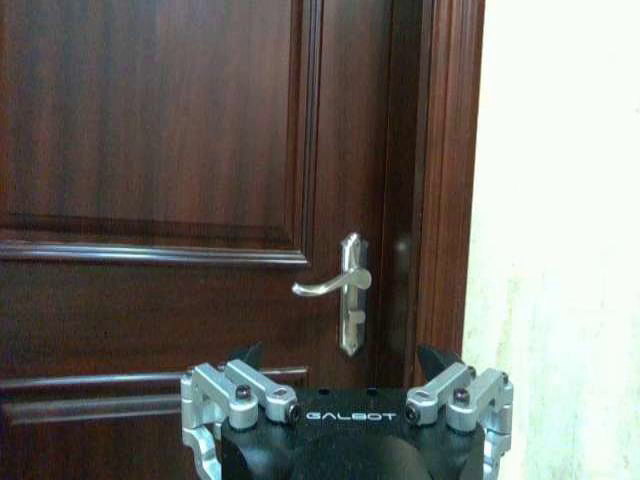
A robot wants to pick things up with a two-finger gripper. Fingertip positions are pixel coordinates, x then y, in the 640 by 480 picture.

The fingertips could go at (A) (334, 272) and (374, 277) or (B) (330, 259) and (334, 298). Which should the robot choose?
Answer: B

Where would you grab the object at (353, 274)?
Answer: [[327, 265], [329, 296]]

